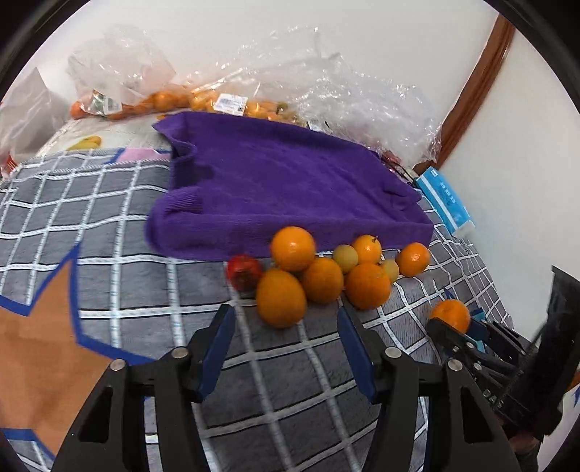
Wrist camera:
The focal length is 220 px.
Q1. Which sits further from the lens, the blue tissue pack at (446, 202) or the purple towel at (246, 179)?
A1. blue tissue pack

Q2. With the gripper opened to 1.7 centimetres, will the yellow fruit at (281, 298) fit between the fingers?
A2. no

Q3. farther from camera: the yellow fruit at (281, 298) or the large orange at (367, 287)?
A3. large orange

